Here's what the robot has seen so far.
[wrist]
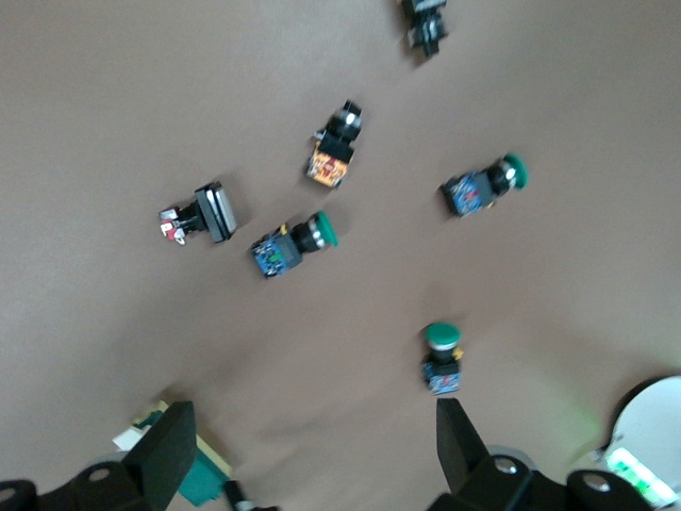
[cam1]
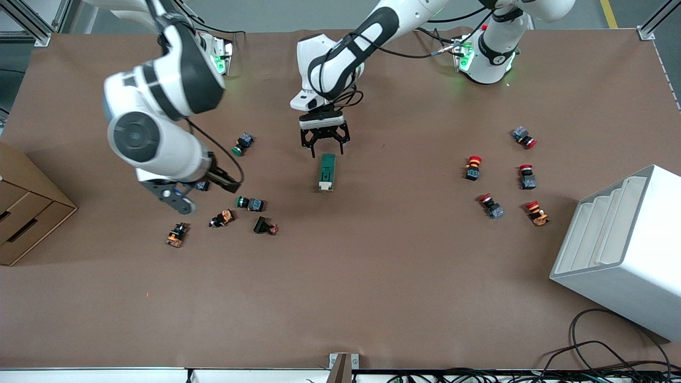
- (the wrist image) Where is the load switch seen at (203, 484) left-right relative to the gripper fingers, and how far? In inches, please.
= 5.4 left
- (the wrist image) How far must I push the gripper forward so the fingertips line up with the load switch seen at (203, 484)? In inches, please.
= 10.0
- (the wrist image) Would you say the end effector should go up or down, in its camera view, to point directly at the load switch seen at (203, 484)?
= down
